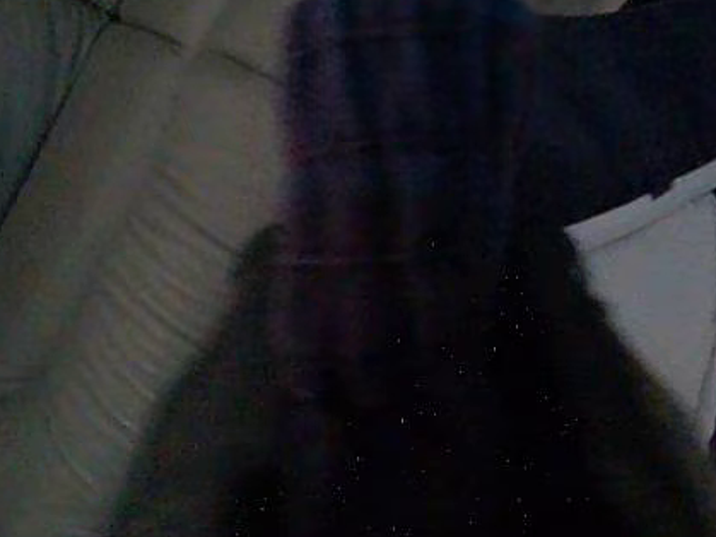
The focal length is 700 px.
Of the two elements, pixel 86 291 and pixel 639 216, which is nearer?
pixel 639 216

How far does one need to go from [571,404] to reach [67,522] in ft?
2.083

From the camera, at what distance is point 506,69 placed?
2.72 inches

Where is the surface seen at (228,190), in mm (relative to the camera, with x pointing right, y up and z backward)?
(-111, 67, -587)

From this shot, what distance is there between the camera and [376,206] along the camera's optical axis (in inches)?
2.53

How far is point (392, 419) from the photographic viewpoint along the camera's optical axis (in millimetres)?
63

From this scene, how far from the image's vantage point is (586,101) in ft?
0.353

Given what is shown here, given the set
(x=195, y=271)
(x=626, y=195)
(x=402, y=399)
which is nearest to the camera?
(x=402, y=399)

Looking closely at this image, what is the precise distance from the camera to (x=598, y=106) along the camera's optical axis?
109mm

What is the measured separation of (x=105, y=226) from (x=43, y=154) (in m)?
0.224

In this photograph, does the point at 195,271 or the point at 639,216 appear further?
the point at 195,271

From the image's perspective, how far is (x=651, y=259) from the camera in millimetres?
128

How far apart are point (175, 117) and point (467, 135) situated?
0.641 metres

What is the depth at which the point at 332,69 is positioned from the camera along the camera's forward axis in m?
0.065

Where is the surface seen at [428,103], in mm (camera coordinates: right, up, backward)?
(7, 16, -64)

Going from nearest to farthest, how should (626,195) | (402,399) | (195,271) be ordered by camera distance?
(402,399) → (626,195) → (195,271)

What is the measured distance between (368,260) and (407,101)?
0.015m

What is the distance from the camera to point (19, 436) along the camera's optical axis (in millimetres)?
655

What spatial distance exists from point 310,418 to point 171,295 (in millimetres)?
552

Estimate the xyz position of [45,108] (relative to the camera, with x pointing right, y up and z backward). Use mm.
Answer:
(-397, 203, -857)

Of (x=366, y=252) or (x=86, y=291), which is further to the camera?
(x=86, y=291)

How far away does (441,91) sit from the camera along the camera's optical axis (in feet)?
0.210
